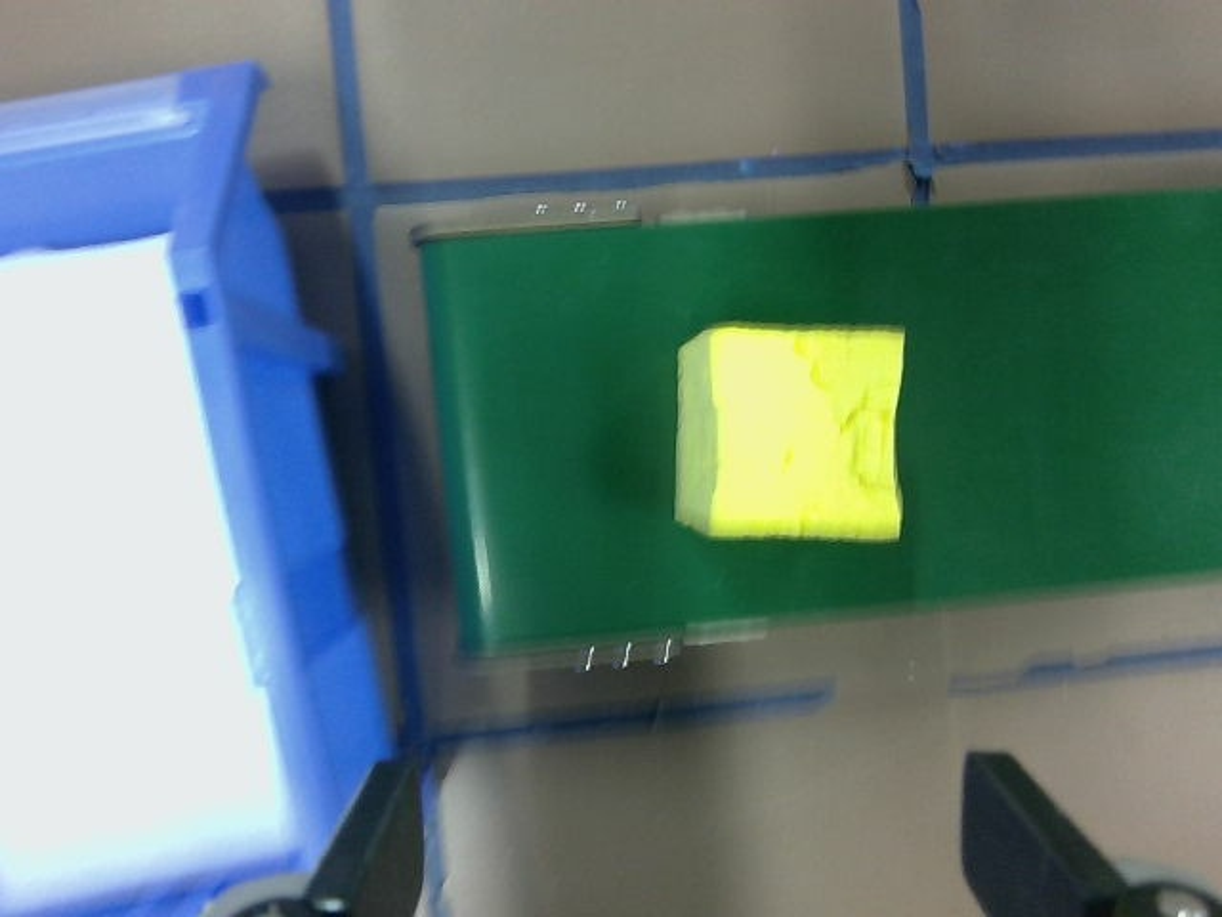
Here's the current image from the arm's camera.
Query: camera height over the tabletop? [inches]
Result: 15.1
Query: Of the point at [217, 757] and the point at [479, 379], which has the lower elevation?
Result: point at [217, 757]
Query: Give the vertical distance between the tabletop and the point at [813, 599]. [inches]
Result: 2.8
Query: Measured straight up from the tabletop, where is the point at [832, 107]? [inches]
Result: 0.0
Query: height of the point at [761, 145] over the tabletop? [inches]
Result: 0.0
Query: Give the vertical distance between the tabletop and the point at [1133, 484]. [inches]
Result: 2.7
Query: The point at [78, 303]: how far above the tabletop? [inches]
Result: 1.2
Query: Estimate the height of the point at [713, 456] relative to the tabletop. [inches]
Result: 4.2
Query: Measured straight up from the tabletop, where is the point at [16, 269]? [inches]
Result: 1.2
